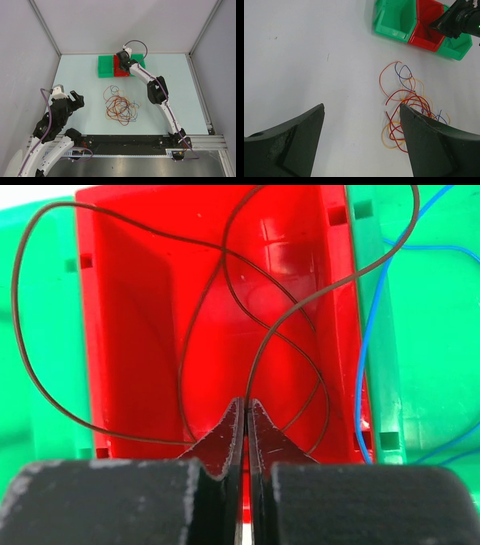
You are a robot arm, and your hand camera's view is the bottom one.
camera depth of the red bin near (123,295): 0.164 metres
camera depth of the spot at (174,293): 0.215 metres
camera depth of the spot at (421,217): 0.182 metres
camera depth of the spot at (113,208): 0.149 metres
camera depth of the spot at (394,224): 0.184 metres
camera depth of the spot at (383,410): 0.117 metres
